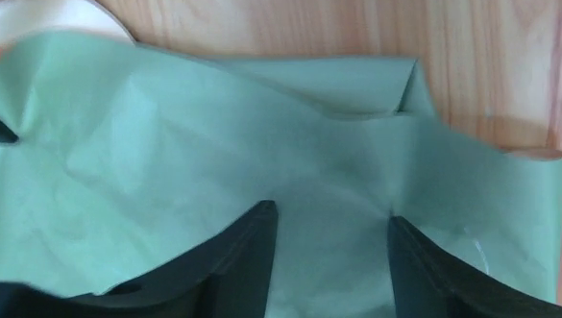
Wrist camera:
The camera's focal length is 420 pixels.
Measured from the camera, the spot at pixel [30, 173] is 19.7 cm away.
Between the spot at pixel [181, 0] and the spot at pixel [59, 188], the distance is 10.5 cm.
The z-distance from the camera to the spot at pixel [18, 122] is 18.4 cm.
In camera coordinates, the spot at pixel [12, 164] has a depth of 20.0 cm.
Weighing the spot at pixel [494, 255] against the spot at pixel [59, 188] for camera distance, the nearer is the spot at pixel [494, 255].
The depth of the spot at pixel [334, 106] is 13.4 cm.
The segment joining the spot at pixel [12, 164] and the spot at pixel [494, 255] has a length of 20.5 cm.
